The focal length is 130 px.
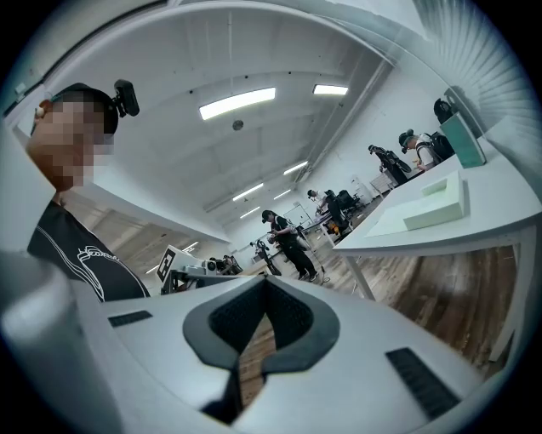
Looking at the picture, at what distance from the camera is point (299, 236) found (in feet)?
8.718

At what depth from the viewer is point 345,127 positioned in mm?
3837

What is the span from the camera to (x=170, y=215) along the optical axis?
6.641ft

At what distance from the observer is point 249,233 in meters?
6.324

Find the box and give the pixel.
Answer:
(436, 206)

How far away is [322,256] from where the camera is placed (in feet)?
10.924

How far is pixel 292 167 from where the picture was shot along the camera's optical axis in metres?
5.504

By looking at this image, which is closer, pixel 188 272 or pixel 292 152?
pixel 188 272

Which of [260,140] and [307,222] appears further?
[307,222]

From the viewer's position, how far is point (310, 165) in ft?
19.618

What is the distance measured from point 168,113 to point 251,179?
4.099 meters

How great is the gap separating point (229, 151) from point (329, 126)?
12.059ft

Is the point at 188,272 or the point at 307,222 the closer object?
the point at 188,272

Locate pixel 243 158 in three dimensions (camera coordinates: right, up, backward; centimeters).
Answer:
(-94.2, 202.1, -417.7)

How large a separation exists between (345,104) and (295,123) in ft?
5.756

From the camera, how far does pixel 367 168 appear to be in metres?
4.024

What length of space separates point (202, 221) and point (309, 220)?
4.987 m

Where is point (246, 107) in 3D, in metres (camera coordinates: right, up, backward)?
(-0.592, 2.652, -2.524)
